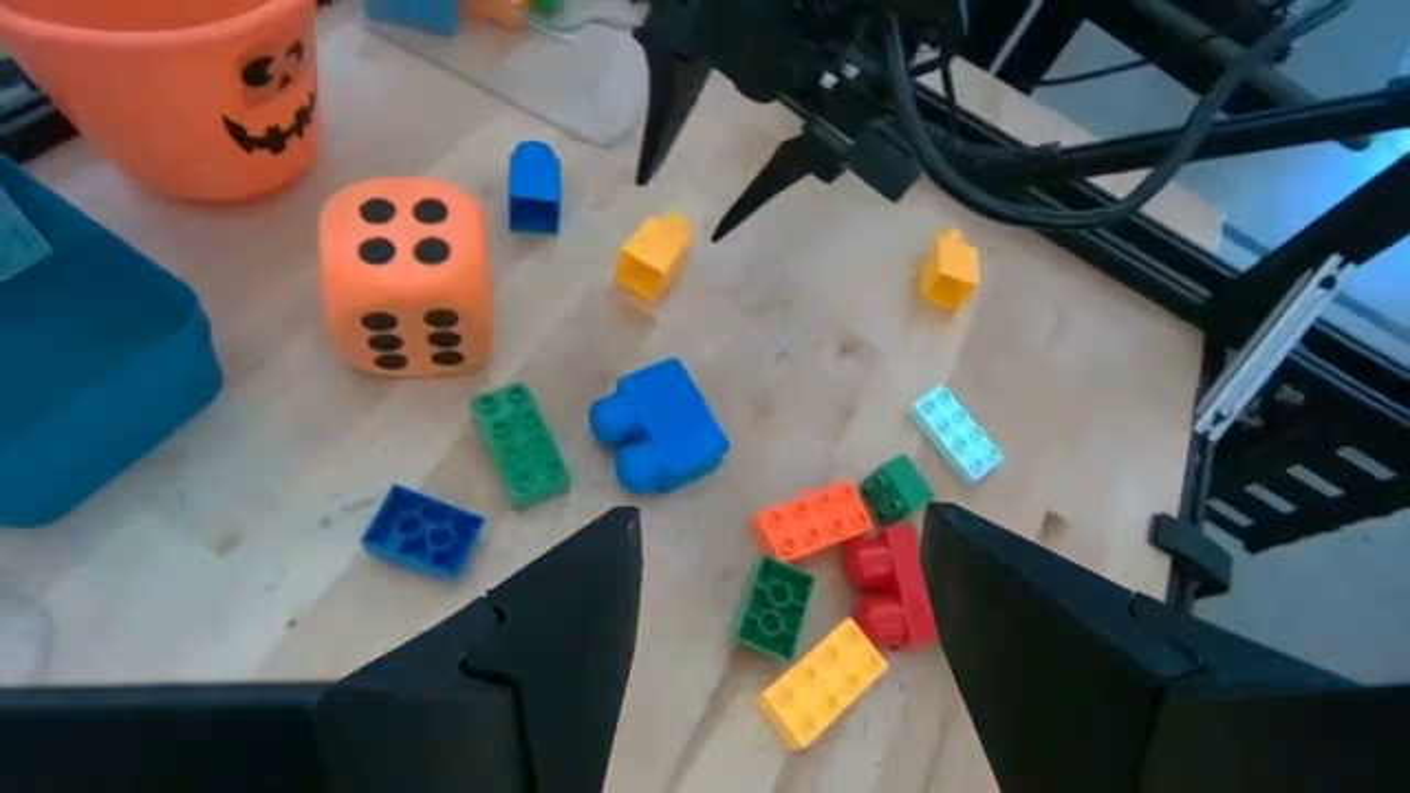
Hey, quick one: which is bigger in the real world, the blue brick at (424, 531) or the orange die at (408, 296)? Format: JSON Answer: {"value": "orange die"}
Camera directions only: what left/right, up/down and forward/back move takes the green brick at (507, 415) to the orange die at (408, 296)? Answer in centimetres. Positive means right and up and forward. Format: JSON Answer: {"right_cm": -3.5, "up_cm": 5.7, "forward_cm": -4.4}
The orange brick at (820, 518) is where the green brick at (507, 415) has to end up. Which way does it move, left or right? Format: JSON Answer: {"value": "right"}
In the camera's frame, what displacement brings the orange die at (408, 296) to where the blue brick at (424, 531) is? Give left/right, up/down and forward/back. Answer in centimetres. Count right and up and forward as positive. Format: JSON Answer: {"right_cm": 0.6, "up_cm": -11.3, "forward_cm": 0.3}
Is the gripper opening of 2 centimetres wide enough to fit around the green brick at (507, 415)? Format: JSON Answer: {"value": false}
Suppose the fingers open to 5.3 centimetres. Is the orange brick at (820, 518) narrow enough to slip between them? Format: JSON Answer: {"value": true}
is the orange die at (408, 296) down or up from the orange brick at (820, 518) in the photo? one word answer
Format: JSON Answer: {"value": "up"}
